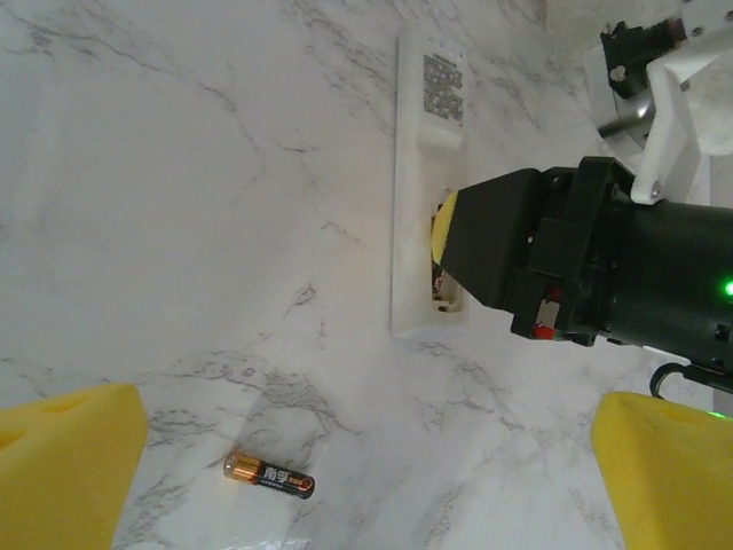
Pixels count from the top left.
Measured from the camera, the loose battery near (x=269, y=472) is 0.19 m away.
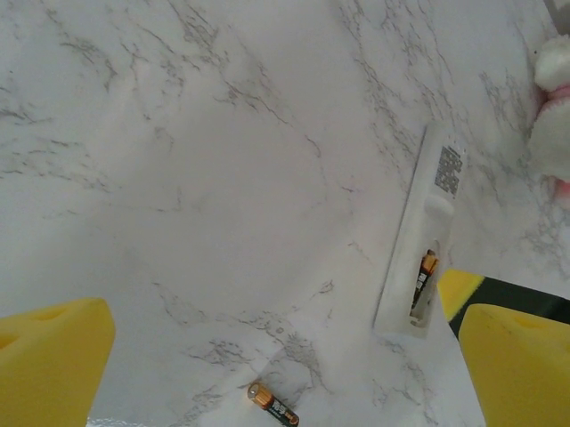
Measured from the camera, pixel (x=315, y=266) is 0.24 m away.
